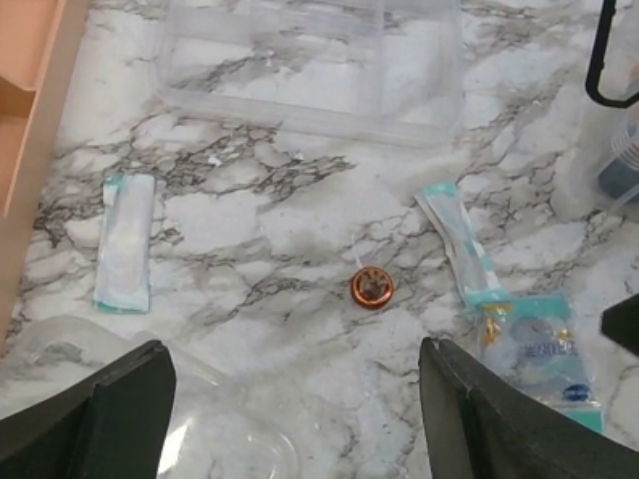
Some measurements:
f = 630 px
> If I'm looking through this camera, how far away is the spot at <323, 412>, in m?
0.357 meters
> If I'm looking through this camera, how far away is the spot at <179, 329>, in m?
0.364 meters
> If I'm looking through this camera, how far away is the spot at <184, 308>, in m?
0.370 meters
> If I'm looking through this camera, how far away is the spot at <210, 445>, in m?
0.341 meters
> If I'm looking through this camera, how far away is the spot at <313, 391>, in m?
0.361 meters
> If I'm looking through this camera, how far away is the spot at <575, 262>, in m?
0.418 meters
